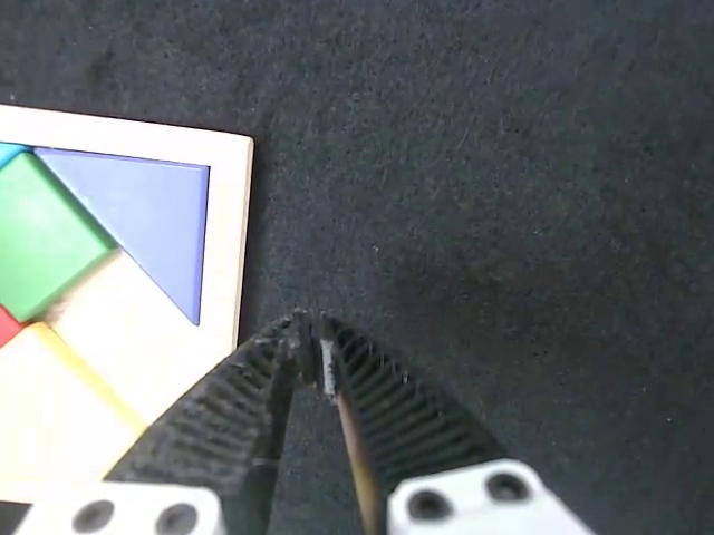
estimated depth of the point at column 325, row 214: 0.155 metres.
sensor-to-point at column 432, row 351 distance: 0.164 metres.
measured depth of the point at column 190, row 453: 0.086 metres.
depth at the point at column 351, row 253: 0.157 metres.
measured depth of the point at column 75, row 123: 0.140 metres.
